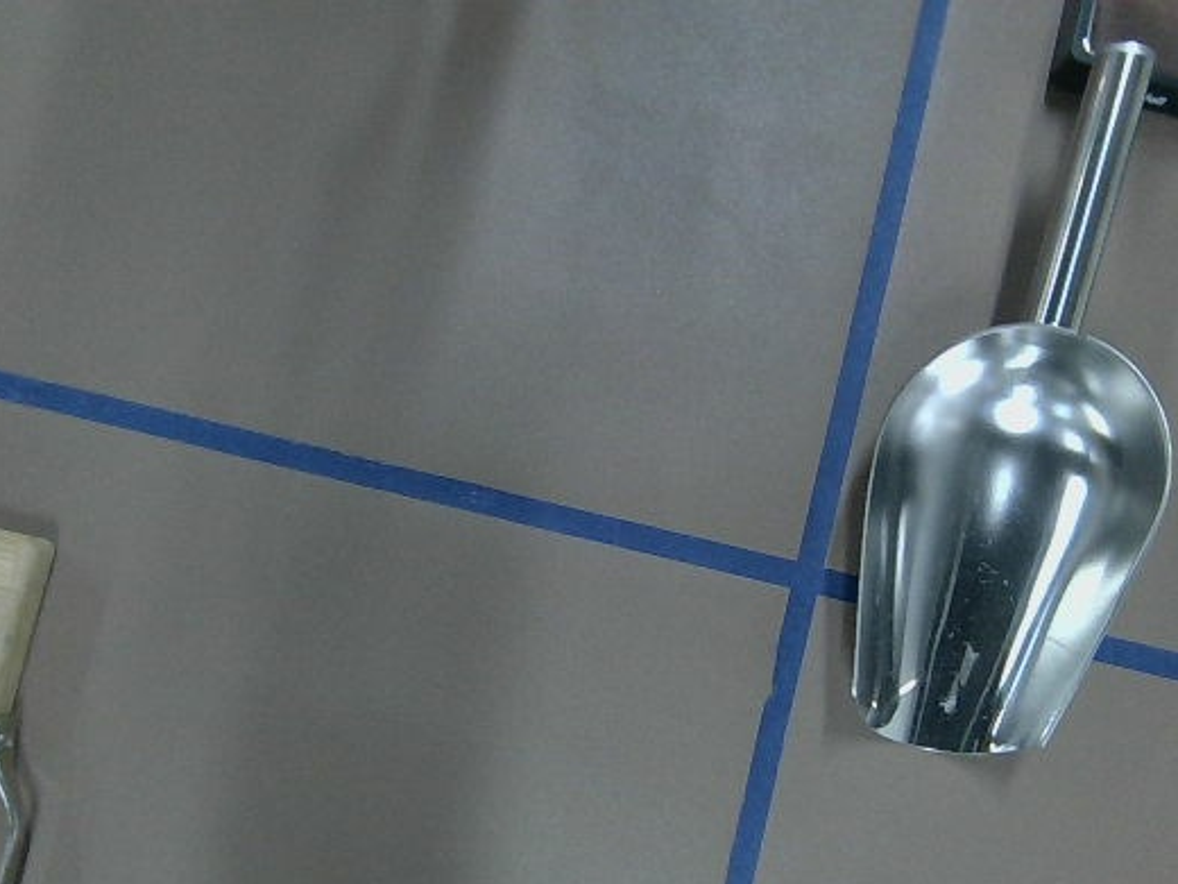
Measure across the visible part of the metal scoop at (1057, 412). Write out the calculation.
Physical size ≈ 8.2 cm
Opposite edges: (940, 355), (1170, 467)
Size in the image = √((1170 − 940)² + (467 − 355)²) = 256 px
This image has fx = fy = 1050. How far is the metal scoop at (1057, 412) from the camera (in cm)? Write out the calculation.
Depth = focal length × physical size ÷ size in the image = 1050 × 8.2 ÷ 256 = 33.6 cm
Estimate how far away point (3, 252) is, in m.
0.37
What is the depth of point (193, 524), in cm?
36.9
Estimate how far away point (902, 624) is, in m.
0.35
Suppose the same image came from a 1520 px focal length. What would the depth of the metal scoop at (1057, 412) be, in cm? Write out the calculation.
Depth = focal length × physical size ÷ size in the image = 1520 × 8.2 ÷ 256 = 48.7 cm
